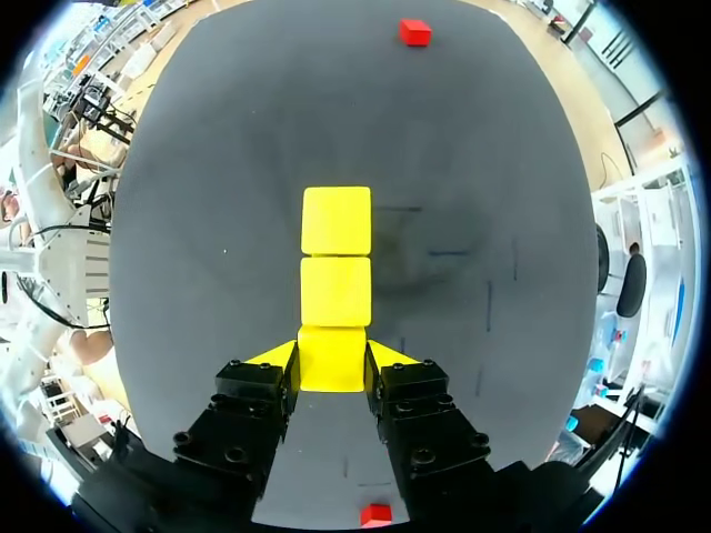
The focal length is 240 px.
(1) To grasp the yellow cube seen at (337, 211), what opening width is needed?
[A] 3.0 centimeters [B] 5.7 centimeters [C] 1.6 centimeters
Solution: [A] 3.0 centimeters
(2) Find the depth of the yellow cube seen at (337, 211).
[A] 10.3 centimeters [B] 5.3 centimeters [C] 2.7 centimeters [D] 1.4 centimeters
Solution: [A] 10.3 centimeters
